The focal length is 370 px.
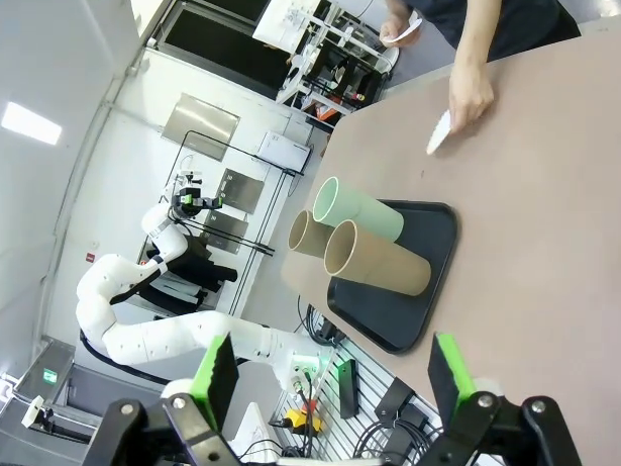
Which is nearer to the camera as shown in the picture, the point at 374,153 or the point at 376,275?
the point at 376,275

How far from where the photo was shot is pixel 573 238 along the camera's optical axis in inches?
13.84

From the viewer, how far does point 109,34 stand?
9.486 feet

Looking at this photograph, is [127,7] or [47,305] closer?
[127,7]

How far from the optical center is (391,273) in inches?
20.71

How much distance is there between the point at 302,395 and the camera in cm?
95.3

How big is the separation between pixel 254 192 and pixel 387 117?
148.29 inches

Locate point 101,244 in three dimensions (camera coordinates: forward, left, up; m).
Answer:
(4.051, 2.649, -0.131)

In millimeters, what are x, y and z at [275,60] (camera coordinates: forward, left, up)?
(4530, 482, 2355)

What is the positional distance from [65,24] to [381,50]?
120.57 inches

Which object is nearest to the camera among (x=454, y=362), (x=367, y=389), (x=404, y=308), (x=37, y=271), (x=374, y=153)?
(x=454, y=362)

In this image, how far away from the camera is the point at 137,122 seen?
403.8 cm

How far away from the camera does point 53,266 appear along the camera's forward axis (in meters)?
3.781

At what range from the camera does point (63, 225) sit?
147.93 inches

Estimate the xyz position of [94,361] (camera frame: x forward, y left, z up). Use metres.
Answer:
(3.769, 2.720, -1.598)

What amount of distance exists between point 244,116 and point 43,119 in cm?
253.8

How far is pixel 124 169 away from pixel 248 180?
63.23 inches

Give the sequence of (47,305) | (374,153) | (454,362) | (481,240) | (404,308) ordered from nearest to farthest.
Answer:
(454,362) < (481,240) < (404,308) < (374,153) < (47,305)

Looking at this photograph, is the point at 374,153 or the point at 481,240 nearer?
the point at 481,240

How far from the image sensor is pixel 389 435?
683 millimetres

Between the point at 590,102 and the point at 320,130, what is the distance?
4.282 metres

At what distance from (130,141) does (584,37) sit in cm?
460.7

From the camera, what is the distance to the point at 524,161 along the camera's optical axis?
1.496ft
